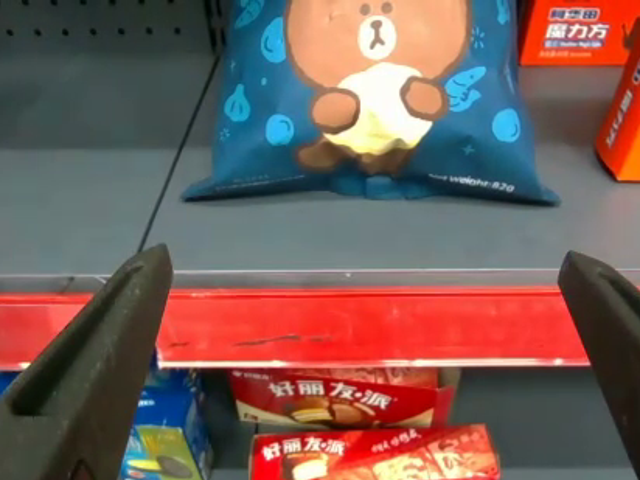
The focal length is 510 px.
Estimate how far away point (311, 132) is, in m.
0.244
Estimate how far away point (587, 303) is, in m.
0.110
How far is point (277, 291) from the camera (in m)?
0.245
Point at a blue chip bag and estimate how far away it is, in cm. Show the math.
Position in the image: (375, 109)
Edge pixels: (221, 98), (520, 102)
Size in the image = √((520 − 221)² + (102 − 98)²) = 299 px
Real size ≈ 15.1 cm
Distance from the camera = focal length × real size ÷ size in the image = 510 × 15.1 ÷ 299 = 25.8 cm
